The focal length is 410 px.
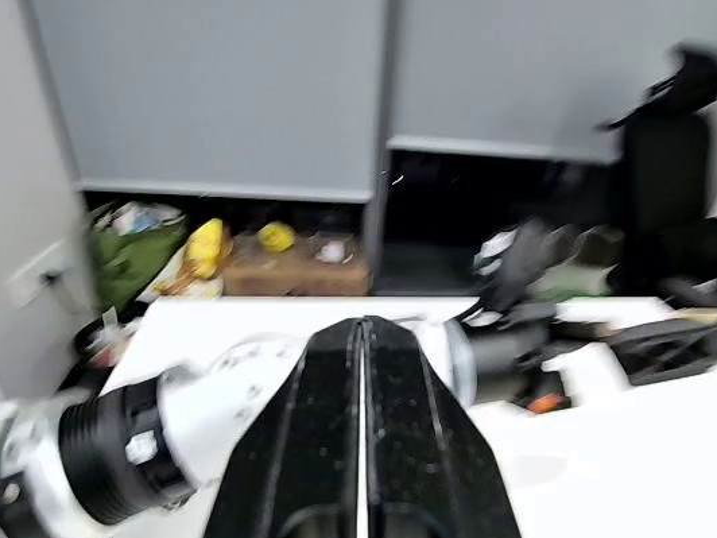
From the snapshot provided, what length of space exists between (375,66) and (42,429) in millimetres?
1276

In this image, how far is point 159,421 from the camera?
175 millimetres

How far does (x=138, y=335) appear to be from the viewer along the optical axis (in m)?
0.463

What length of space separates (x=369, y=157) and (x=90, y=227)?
92.6 cm

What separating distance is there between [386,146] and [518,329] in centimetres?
124.0

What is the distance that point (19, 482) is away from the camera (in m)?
0.164

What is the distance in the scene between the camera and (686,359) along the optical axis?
0.183 m

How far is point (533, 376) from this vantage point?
0.212m

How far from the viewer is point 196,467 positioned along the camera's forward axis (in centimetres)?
17.6

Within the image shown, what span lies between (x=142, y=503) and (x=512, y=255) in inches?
8.60

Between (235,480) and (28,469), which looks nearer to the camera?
(235,480)

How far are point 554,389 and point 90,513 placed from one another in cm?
22.6

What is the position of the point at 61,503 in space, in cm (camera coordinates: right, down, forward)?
(-12.5, 9.8, 16.5)

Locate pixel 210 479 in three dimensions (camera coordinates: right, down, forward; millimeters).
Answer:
(-69, 98, 184)

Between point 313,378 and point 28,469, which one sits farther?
point 28,469

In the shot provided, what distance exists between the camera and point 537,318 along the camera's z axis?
21.7 centimetres

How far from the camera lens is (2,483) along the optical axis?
6.41 inches

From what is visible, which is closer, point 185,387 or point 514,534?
point 514,534

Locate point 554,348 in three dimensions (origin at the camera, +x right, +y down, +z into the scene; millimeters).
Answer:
(103, 42, 212)

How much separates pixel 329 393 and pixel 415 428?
0.048 feet

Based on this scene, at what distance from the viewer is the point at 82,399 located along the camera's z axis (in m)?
0.190
